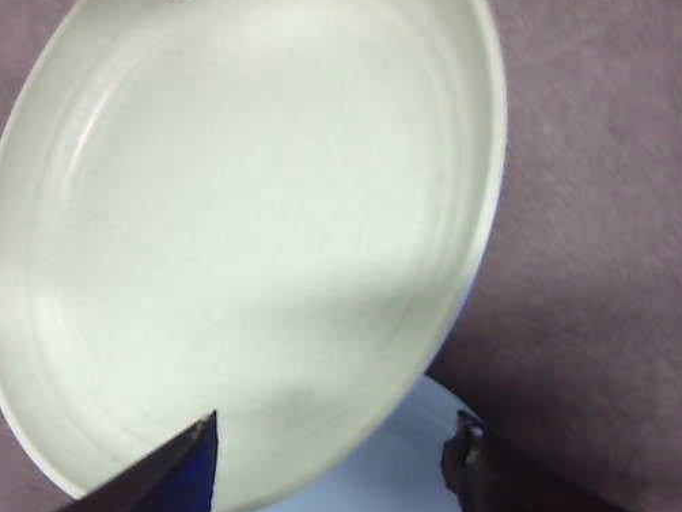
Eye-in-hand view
Relative to my gripper, is the pale green plate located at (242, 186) on the left or the right?
(A) right (B) left
=> (B) left
Camera-to-pale green plate range?
(A) 11 cm (B) 23 cm
=> (B) 23 cm
How far up or down in the gripper frame must the TCP shift to be aligned with the pale green plate?
(A) up: 3 cm (B) down: 3 cm
=> (A) up: 3 cm
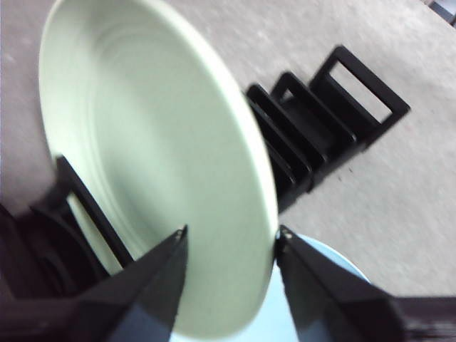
Relative to my gripper, is the pale green plate located at (146, 112) on the left or the right?
(A) left (B) right
=> (A) left
Camera-to-pale green plate located at (146, 112) range?
(A) 35 cm (B) 20 cm
=> (B) 20 cm
How far up or down in the gripper frame must the TCP shift to be aligned with the pale green plate located at (146, 112)?
(A) up: 4 cm (B) down: 4 cm
=> (A) up: 4 cm
